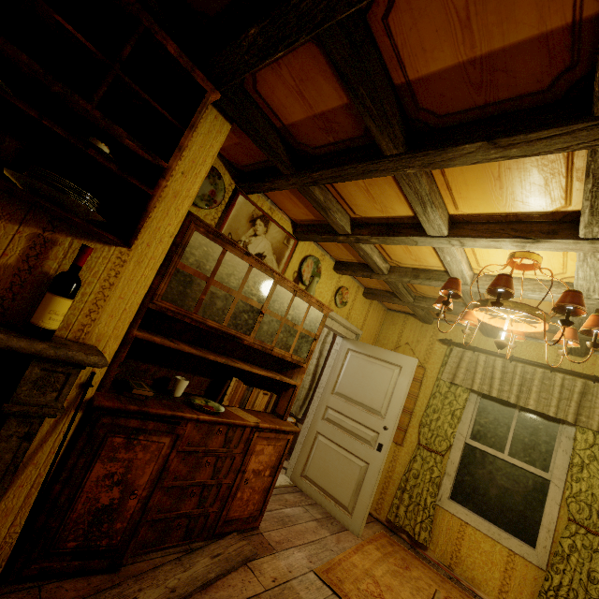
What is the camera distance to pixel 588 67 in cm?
107

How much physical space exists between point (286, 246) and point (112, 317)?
6.38 feet

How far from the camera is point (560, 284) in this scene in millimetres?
2365

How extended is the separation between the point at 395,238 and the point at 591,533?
3.39 m

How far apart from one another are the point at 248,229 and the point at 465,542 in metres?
4.21

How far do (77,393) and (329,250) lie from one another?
281cm

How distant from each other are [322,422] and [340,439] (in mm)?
342

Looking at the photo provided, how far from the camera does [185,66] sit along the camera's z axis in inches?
57.3

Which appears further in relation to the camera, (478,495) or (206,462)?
(478,495)

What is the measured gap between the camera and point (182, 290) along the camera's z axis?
2039 mm

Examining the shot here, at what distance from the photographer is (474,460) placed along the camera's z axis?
3.71 metres

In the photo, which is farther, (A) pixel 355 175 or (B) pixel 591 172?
(A) pixel 355 175

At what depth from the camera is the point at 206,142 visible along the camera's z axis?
1897 mm

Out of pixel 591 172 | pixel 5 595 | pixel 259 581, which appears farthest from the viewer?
pixel 259 581

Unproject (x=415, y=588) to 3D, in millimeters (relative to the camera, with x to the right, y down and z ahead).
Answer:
(1100, 2747, 2850)

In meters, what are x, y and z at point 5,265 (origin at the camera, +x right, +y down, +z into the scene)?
(-1.32, -0.15, 1.34)

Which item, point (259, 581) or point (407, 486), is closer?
point (259, 581)

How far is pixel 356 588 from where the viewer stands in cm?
251

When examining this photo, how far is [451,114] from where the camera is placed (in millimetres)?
1430

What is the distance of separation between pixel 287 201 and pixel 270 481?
266cm

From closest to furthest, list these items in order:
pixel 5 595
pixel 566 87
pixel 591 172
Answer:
pixel 566 87, pixel 591 172, pixel 5 595

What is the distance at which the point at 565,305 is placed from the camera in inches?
66.1

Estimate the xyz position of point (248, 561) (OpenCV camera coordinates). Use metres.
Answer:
(-0.40, 2.03, 2.32)
